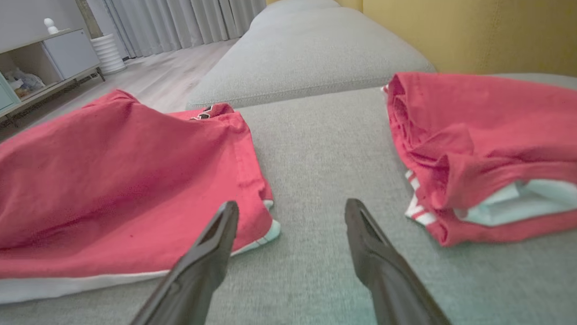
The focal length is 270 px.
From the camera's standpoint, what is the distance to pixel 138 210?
188 mm

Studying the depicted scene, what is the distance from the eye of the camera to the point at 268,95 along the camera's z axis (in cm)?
54.5

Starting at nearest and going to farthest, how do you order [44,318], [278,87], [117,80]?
1. [44,318]
2. [278,87]
3. [117,80]

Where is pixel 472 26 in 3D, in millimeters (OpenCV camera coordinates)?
(320, -238, 473)

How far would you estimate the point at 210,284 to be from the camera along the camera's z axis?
0.075 metres

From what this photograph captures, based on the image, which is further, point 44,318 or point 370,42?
point 370,42

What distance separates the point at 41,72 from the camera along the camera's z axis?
2159 mm

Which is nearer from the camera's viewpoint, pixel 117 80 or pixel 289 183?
pixel 289 183

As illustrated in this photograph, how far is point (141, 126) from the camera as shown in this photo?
19.2 centimetres

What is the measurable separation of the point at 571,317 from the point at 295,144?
0.677ft

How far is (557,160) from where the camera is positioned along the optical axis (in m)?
0.138

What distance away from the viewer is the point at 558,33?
422 millimetres

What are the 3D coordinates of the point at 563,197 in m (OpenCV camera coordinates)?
(0.145, 0.018, 0.132)

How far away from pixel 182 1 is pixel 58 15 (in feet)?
4.168

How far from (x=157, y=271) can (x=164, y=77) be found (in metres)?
2.530

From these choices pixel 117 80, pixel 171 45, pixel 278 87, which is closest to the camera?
pixel 278 87

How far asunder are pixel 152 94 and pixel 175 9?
192.9cm

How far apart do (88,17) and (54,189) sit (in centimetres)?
350.1

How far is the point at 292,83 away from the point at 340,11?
31.86 inches

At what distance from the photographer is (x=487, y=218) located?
0.138 m

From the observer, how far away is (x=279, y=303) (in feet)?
0.429

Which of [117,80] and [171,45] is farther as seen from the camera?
[171,45]

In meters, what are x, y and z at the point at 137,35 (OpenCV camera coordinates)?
(-1.900, -1.589, 3.422)
